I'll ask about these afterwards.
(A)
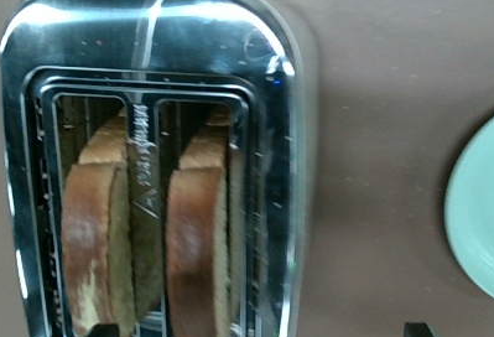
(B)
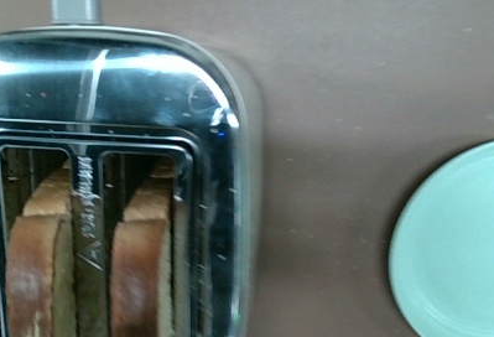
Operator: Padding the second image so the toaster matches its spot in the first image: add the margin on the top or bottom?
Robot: bottom
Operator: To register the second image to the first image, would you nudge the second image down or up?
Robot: up
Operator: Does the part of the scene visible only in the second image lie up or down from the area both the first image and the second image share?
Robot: up
